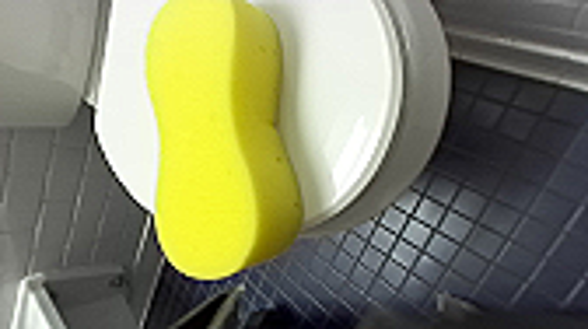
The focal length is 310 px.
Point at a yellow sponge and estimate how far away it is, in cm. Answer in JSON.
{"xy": [229, 208], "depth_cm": 22.3}
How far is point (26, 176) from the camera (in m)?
0.718
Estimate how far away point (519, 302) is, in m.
0.527
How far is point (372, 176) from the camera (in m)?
0.230
